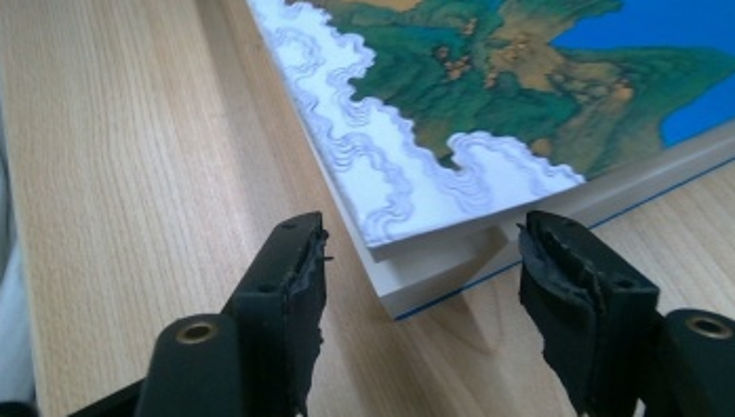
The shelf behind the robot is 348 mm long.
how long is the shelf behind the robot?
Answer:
The shelf behind the robot is 348 mm long.
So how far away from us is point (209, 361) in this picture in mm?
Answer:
59 mm
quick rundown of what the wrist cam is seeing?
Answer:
Two black gripper fingers reach in from the bottom of the view, over a light wood-grain surface. Ahead of them is the corner of a thick, flat book- or box-like object, its top printed with green and brown mountains, blue areas and white swirling clouds.
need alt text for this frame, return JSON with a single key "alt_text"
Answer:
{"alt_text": "Black two-finger gripper near the corner of a thick, flat object with a colorful mountain and cloud picture on top, on a wood-grain surface"}
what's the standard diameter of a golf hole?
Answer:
4.25 inches (108 mm)
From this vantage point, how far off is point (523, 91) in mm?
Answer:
107 mm
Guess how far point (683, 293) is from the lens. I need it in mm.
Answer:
123 mm
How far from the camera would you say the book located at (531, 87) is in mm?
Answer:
107 mm
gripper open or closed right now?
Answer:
The gripper is open, with a clear gap between its two fingers.
